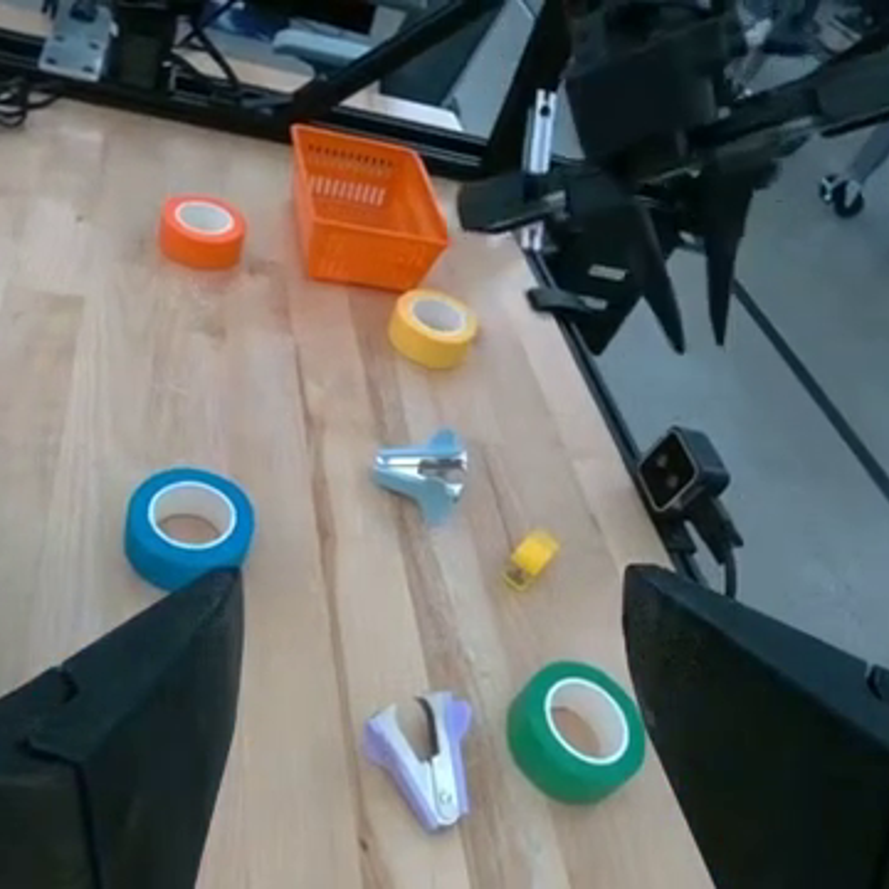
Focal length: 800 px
Query: Measured horizontally, which side edge of the photo is a longer distance from the blue tape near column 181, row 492: left or right?
a. left
b. right
Result: b.
Query: If a wipe transition reveals the image starting from the left edge, is the gripper revealed after or before the blue tape?
a. after
b. before
Result: a.
